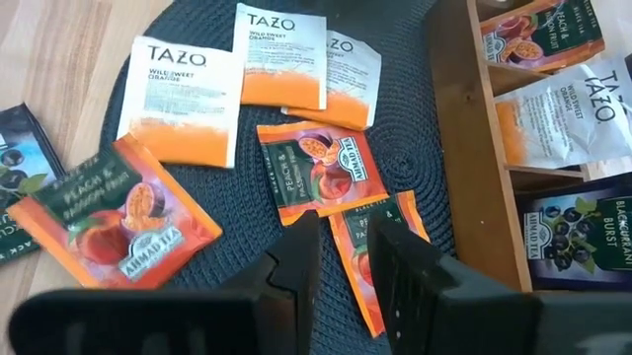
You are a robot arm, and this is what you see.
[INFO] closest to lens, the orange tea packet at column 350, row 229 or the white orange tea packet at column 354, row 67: the orange tea packet
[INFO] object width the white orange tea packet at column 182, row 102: 64 millimeters
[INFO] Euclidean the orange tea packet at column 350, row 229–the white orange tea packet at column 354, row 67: 119 millimeters
